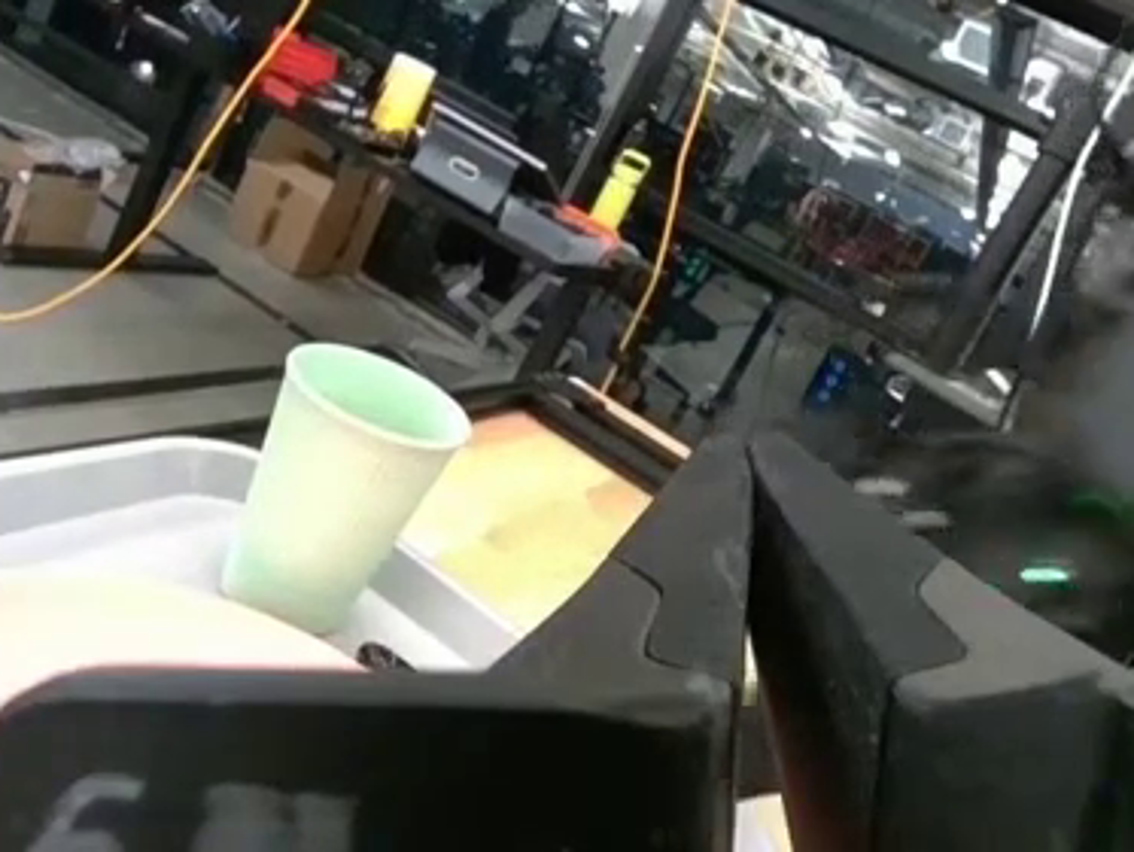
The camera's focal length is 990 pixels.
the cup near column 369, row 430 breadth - 6.3 centimetres.
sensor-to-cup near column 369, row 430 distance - 38.4 centimetres.
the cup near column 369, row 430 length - 11.6 centimetres.
